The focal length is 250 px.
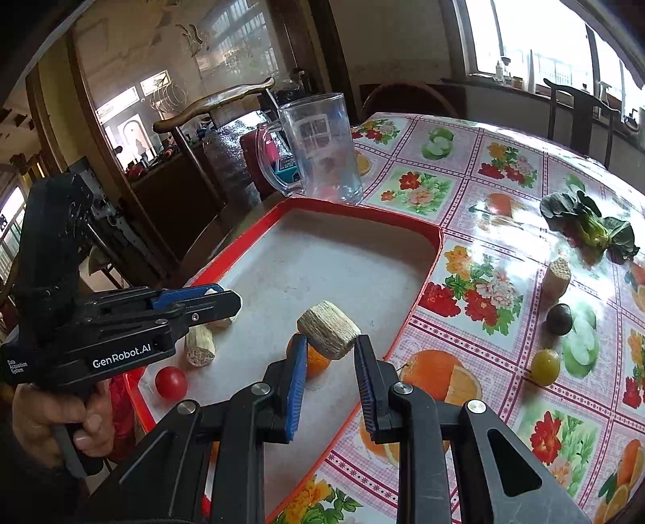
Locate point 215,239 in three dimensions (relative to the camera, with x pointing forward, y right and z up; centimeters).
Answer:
(41.5, -20.6, 6.9)

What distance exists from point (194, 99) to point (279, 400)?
4210 millimetres

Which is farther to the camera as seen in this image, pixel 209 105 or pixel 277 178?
pixel 209 105

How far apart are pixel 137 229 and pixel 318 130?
111.9cm

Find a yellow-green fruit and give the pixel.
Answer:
[544,366]

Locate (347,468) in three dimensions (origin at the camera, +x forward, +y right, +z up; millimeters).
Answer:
(127, 12, -126)

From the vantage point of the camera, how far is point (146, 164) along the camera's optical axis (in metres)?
0.880

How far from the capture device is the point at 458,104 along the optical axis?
1080 mm

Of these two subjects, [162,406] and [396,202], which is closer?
[162,406]

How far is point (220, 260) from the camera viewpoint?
0.854 feet

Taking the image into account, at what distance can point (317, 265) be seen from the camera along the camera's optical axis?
257 mm

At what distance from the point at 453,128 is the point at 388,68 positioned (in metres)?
1.438

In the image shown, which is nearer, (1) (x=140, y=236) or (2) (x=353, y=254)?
(2) (x=353, y=254)

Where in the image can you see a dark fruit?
(560,319)

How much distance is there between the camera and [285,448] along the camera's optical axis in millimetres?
143

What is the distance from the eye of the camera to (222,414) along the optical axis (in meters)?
0.068

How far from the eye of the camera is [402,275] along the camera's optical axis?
0.223 m

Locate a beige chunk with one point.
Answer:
(556,278)

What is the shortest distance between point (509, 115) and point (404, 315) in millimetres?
1504

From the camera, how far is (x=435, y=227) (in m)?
0.215
